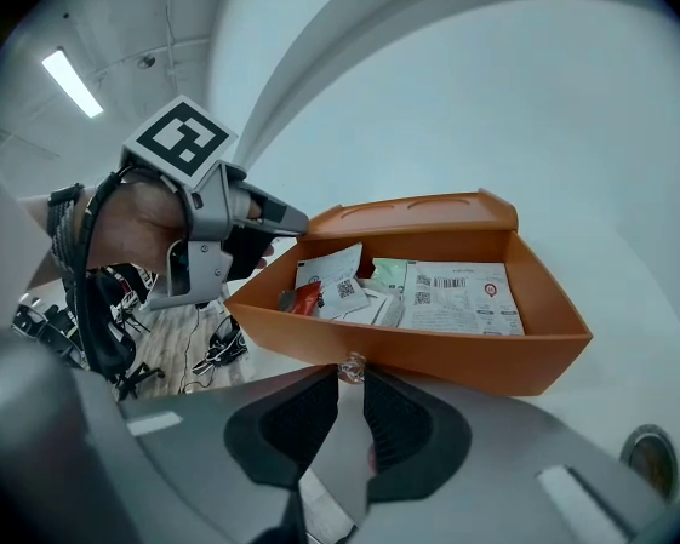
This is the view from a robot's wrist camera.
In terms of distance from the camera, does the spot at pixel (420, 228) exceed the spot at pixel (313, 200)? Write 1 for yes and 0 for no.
0
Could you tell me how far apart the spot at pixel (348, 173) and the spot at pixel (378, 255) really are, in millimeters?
697 mm
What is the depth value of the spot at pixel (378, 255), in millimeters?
194 mm
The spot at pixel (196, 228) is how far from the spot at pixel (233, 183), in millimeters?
57 mm
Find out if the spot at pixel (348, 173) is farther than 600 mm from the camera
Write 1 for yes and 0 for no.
1
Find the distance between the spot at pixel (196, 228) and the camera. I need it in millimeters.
115 mm
